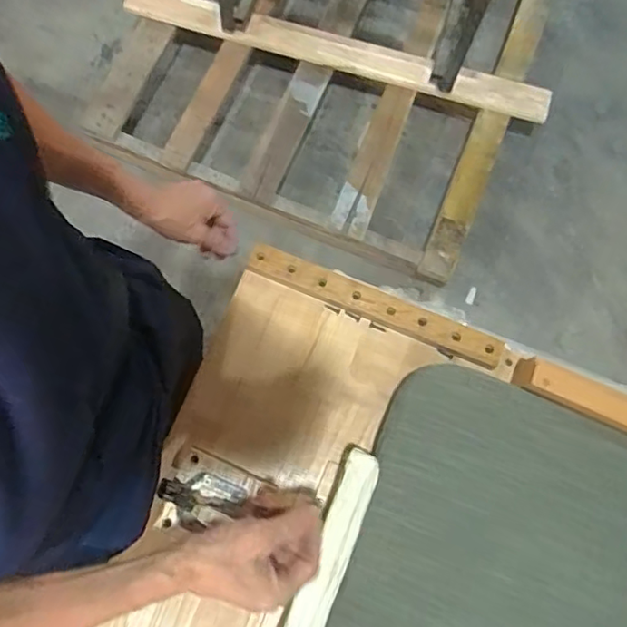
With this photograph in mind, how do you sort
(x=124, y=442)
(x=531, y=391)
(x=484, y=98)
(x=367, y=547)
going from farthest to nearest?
(x=484, y=98), (x=531, y=391), (x=367, y=547), (x=124, y=442)

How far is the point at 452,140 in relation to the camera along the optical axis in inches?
61.00

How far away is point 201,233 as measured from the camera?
2.083 feet

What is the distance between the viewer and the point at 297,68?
1.485m

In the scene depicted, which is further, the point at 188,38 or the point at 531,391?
the point at 188,38

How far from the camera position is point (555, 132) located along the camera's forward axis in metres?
1.538

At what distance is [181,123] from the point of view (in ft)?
4.745

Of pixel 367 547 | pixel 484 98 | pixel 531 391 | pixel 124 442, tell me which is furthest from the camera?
pixel 484 98

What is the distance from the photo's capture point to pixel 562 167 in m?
1.521

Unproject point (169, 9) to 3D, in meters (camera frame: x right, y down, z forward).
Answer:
(-0.377, -0.792, 1.453)

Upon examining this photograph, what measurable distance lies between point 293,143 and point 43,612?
4.131ft

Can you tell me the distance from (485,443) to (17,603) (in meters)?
0.415

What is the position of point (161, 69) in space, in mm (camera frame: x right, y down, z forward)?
(-431, -689, 1579)

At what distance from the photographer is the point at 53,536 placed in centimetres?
41.6

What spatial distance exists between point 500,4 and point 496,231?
0.624m

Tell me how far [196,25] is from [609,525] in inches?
55.70

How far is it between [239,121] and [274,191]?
308 millimetres

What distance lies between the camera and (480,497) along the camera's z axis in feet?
1.815

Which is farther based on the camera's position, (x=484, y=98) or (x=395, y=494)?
(x=484, y=98)

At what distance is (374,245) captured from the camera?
1381mm

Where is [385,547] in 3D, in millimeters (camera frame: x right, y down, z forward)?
(64, 212, 538)

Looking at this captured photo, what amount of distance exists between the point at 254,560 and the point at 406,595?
0.535 feet

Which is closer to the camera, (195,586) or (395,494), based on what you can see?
(195,586)
